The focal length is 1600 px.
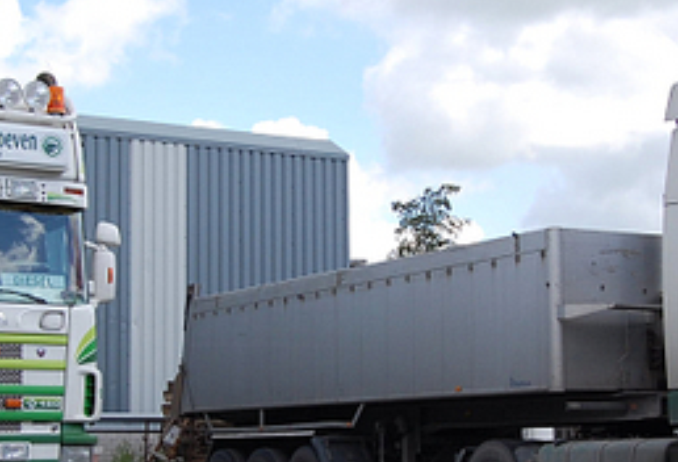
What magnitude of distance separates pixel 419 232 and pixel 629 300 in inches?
1365

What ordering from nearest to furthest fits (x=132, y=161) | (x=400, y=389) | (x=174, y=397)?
(x=400, y=389) < (x=174, y=397) < (x=132, y=161)

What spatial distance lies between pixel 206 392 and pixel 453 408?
5500mm

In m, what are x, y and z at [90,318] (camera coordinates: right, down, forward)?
(-2.01, 0.71, 12.94)

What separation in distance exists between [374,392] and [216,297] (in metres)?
4.63

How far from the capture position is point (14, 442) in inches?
493

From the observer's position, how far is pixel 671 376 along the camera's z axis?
1420cm

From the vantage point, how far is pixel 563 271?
15002 mm

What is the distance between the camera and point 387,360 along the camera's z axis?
18019mm

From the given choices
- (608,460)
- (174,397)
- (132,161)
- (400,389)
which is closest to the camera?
(608,460)

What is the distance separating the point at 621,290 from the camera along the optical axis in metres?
15.1

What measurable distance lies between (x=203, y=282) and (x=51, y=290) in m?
17.8

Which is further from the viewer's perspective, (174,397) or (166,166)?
(166,166)

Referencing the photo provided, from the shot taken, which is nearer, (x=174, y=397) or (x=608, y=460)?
(x=608, y=460)

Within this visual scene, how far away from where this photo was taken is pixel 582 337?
14.9 m

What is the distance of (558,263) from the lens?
1497cm

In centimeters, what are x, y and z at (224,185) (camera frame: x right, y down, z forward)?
(-223, -89, 3130)

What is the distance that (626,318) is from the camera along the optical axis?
594 inches

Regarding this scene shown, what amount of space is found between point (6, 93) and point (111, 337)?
16.5 metres

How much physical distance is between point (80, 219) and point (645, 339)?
5.49 meters

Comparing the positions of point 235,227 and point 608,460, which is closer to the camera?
point 608,460

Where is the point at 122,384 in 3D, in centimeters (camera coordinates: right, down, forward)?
(-396, 281, 2916)

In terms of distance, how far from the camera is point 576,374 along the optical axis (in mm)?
14875
